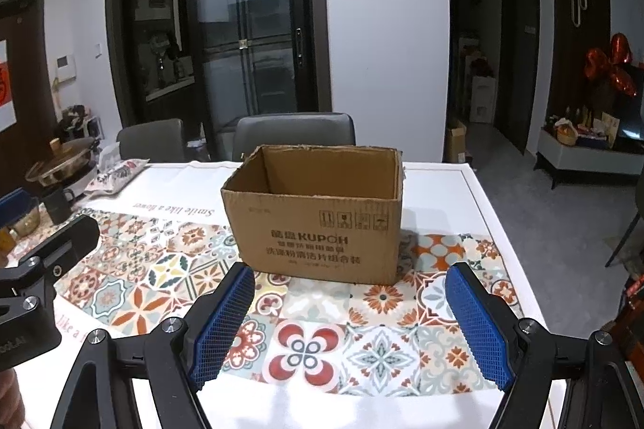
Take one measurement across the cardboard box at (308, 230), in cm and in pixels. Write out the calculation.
Actual span ≈ 20.3 cm
Edges: (306, 277), (314, 146)
Span in pixels = √((314 - 306)² + (277 - 146)²) = 131 px
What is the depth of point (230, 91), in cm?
159.2
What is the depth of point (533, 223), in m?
1.61
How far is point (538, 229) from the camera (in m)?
1.55
